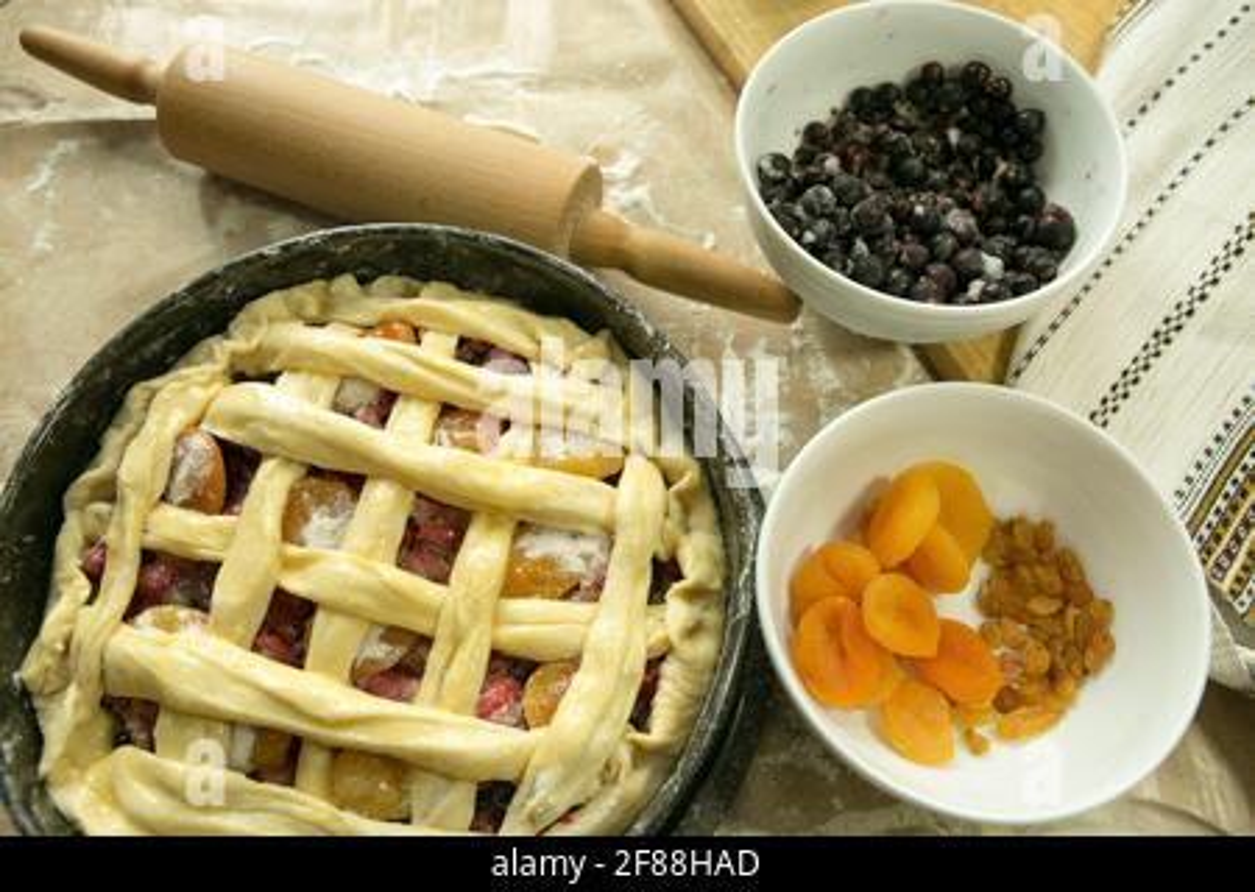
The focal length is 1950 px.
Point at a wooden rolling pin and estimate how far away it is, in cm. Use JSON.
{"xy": [394, 163], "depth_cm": 78.3}
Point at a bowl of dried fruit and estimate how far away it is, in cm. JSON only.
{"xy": [980, 603], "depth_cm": 75.4}
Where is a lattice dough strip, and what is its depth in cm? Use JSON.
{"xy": [397, 589], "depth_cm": 67.0}
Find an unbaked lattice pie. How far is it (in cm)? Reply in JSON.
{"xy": [375, 583], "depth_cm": 67.0}
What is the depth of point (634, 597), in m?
0.69
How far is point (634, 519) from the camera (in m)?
0.69
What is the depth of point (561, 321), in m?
0.75
